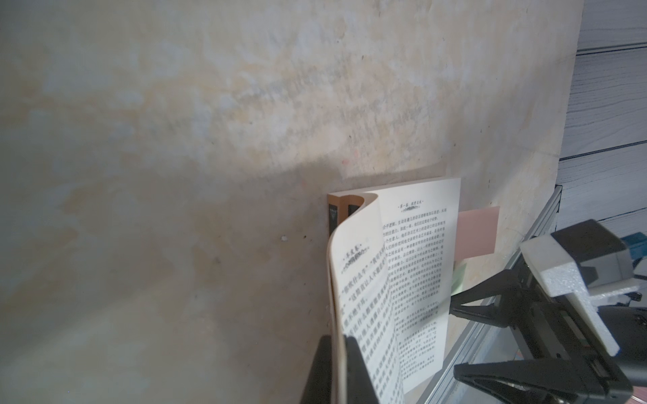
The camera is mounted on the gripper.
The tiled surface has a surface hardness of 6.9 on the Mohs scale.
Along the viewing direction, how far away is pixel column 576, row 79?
47.6cm.
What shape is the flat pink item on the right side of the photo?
Roughly rectangular
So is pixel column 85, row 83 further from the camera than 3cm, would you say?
Yes.
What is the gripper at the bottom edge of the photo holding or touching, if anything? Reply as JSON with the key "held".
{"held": "pages of a book"}
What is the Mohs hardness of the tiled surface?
The tiled surface has a Mohs hardness of 6.9.
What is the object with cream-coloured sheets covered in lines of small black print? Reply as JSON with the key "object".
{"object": "book"}
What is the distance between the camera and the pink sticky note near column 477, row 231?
23.7cm.
